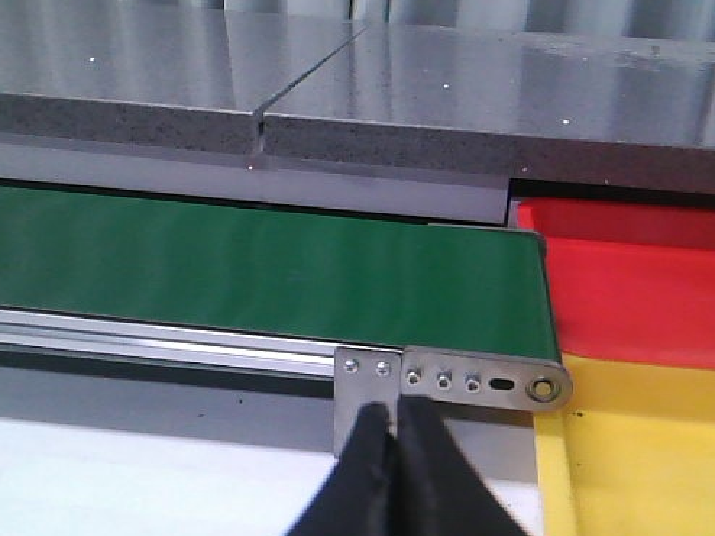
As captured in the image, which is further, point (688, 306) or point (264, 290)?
point (688, 306)

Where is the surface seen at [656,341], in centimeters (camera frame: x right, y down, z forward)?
(20.2, 4.9, 47.5)

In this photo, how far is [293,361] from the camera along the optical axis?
353 millimetres

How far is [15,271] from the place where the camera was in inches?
15.93

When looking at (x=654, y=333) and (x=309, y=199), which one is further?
(x=309, y=199)

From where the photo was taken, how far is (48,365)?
0.446 m

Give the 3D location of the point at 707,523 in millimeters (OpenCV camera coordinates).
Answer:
(165, 120, 333)

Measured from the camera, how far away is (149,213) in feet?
1.576

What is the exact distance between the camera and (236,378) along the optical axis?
0.429 meters

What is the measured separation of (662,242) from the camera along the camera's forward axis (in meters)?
0.605

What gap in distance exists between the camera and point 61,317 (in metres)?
0.365

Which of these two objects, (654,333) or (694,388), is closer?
(694,388)

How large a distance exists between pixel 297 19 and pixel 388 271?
2.772ft

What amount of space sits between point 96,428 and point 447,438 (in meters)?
0.343

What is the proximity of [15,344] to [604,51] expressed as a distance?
0.874m

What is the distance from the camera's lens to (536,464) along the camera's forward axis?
1.201 ft

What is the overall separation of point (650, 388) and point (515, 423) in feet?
0.261

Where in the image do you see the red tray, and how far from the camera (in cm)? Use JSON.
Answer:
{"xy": [698, 294], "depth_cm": 53.2}
